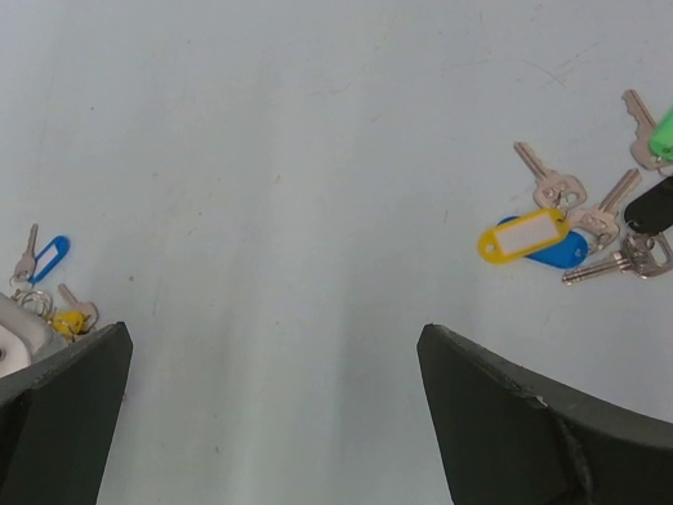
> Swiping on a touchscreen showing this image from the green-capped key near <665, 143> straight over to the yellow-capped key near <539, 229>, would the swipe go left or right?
Left
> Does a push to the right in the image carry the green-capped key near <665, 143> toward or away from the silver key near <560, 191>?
Away from
